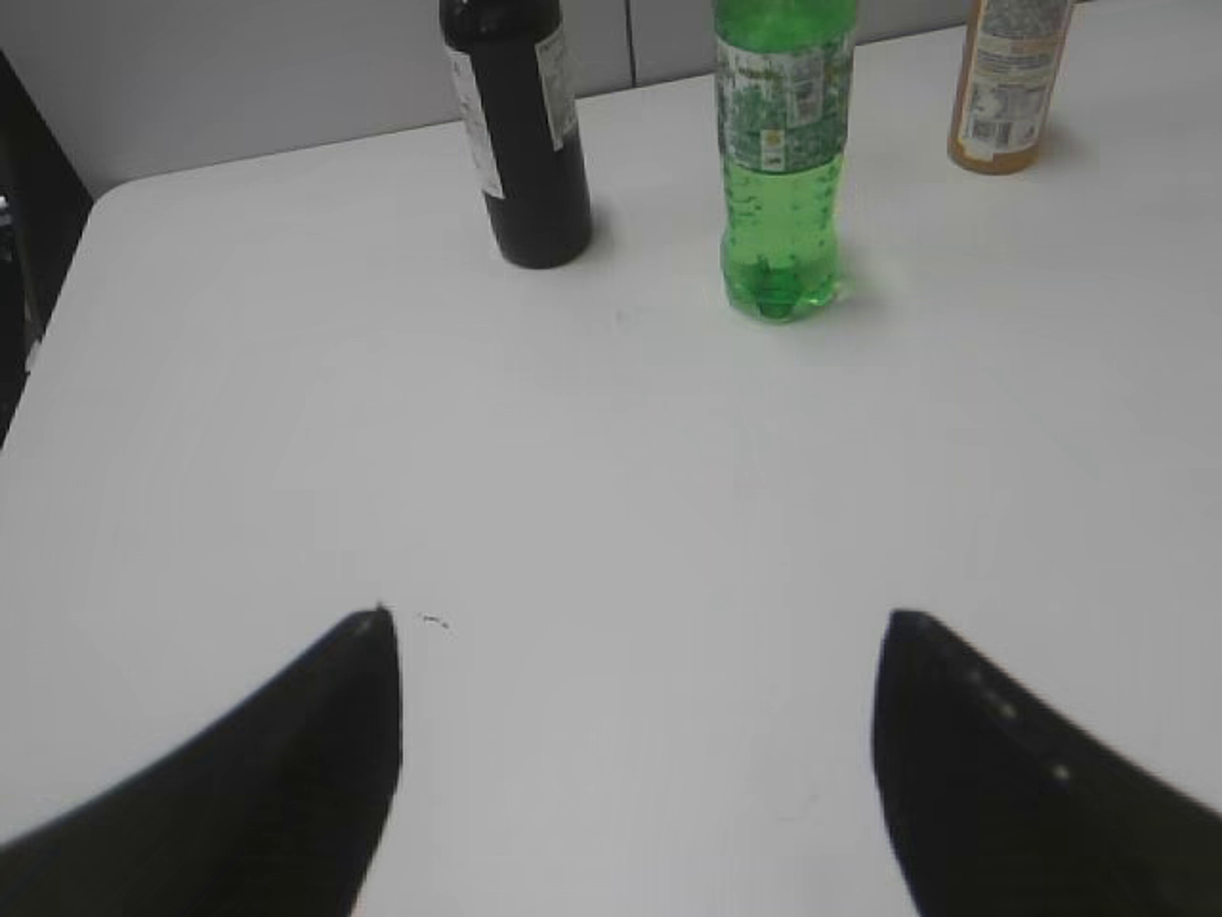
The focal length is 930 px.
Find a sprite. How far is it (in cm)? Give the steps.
Position in the image: (781, 155)
Endpoints: (720, 161), (842, 161)
Span in the image = 842 - 720 = 122 px
Real span: about 5.5 cm
Distance = focal length * real span / span in the image = 930 * 5.5 / 122 = 41.9 cm
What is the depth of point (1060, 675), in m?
0.349
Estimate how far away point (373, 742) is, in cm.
10.7
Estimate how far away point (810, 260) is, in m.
0.468
